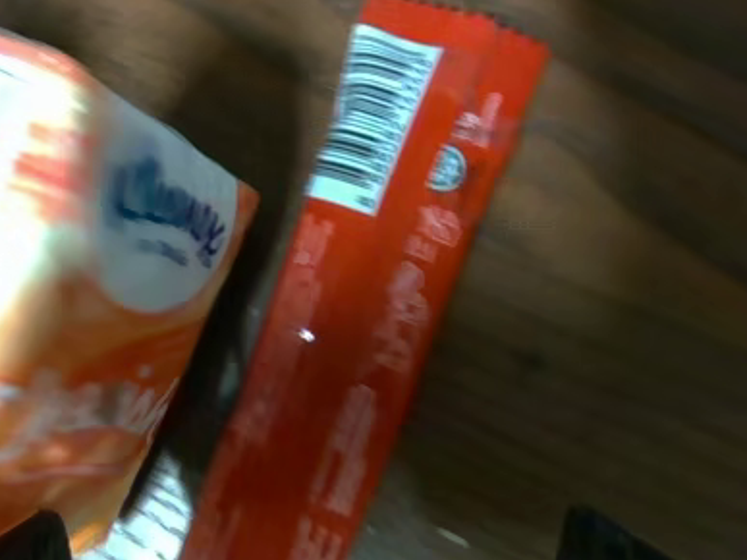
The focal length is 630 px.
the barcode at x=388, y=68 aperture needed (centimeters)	1.3
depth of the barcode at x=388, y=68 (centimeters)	10.7
